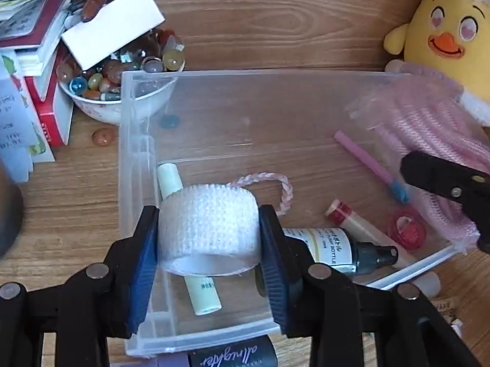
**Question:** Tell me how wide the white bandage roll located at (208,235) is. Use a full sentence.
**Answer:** In reality, the white bandage roll located at (208,235) is 3.4 cm wide.

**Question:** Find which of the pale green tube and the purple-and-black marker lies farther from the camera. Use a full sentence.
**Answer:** Checking the pale green tube against the purple-and-black marker, the farther from the camera turns out to be the pale green tube.

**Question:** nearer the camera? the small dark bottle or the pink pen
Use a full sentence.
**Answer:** Between the small dark bottle and the pink pen, the one more in the foreground is the small dark bottle.

